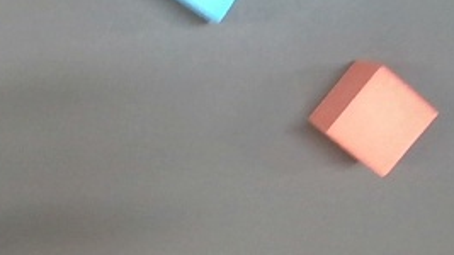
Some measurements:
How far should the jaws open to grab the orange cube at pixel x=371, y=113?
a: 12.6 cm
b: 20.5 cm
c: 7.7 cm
c
